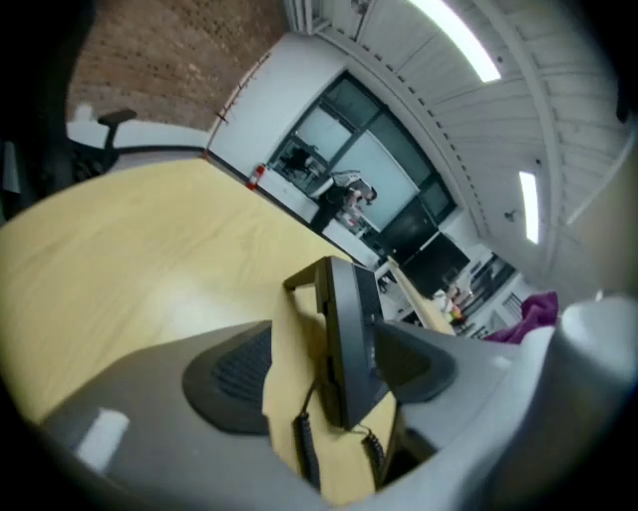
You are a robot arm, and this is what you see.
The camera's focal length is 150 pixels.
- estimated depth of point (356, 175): 1.84 metres.
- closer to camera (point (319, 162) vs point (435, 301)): Point (435, 301).
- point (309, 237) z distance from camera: 0.43 metres.
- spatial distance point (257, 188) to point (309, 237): 2.25 metres.
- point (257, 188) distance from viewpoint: 2.20 metres.
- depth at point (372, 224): 2.85 metres.
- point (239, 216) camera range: 0.27 metres.
